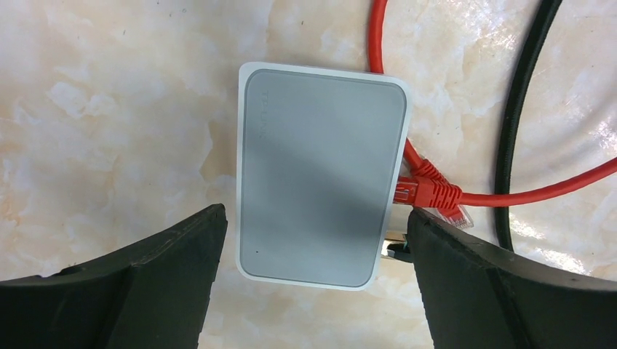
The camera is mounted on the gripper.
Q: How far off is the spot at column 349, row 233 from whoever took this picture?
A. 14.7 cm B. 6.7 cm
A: A
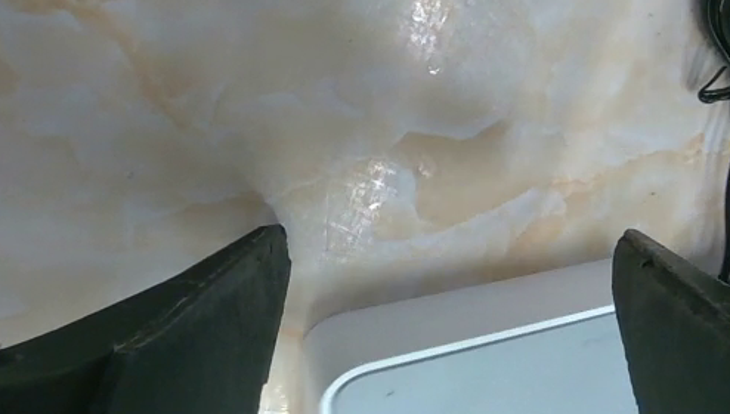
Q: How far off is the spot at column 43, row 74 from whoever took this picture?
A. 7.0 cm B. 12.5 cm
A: B
